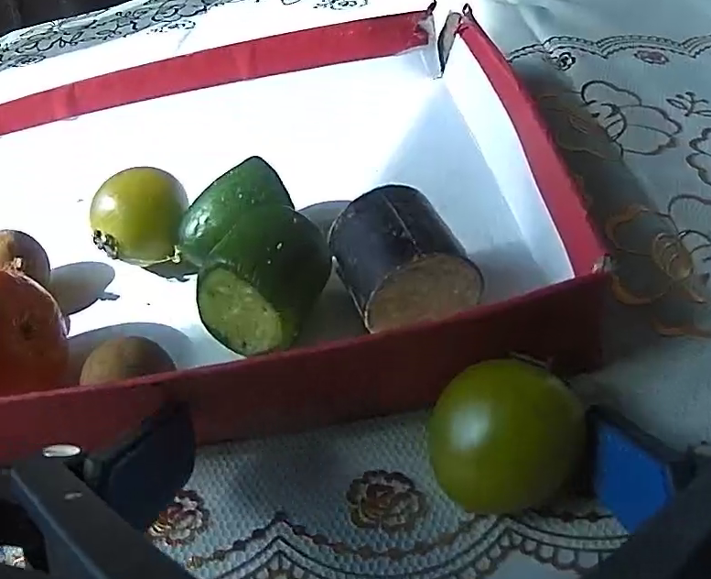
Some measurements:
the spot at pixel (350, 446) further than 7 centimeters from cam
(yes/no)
Yes.
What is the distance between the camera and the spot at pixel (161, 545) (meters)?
0.156 meters.
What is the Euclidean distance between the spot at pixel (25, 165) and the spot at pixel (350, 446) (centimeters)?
23.3 centimeters.
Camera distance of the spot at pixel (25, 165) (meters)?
0.306 meters.
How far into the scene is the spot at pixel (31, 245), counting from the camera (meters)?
0.220 meters.
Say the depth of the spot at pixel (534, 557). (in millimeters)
141 millimeters.
